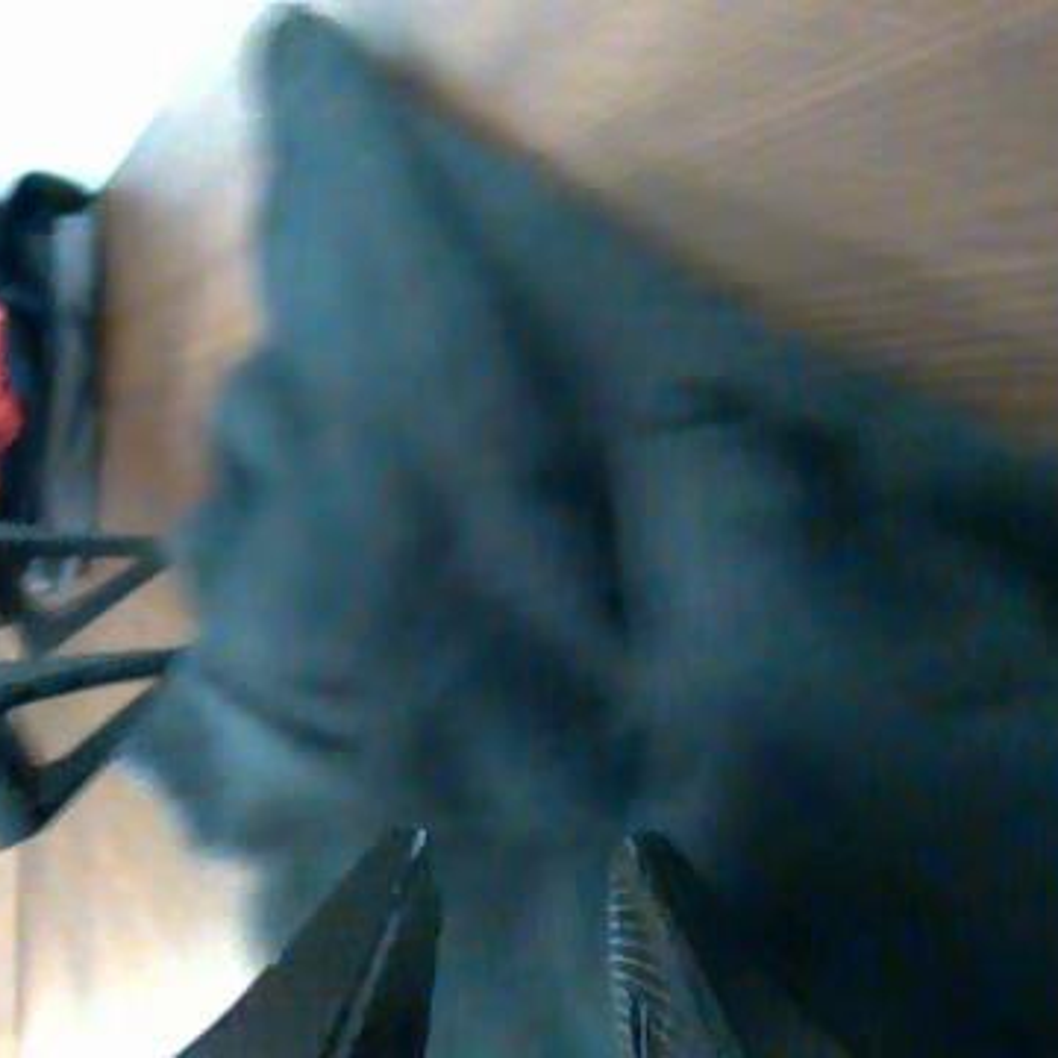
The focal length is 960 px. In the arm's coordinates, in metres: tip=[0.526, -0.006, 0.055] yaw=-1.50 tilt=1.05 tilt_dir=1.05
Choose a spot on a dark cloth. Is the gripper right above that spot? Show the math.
Dark cloth: pixel (824, 677)
Spot straight below the gripper: (805, 820)
Error right in the image ≈ 0.002 m
Error up in the image ≈ 0.018 m
Image right, in the arm's axes = (cos(yaw), sin(yaw)) = (cos(-1.50), sin(-1.50)) = (0.071, -0.997)
Image up, in the arm's axes = (-sin(yaw), cos(yaw)) = (0.997, 0.071)
Move = error right · image right + error up · image up = 0.002 · (0.071, -0.997) + 0.018 · (0.997, 0.071) = (0.018, -0.001) m
New position = tip + move = (0.526, -0.006) + (0.018, -0.001) = (0.544, -0.007) m
Distance to move = √(0.018² + (-0.001)²) = 0.018 m
Lined up (within 0.02 m)? 0.018 < 0.02, so yes
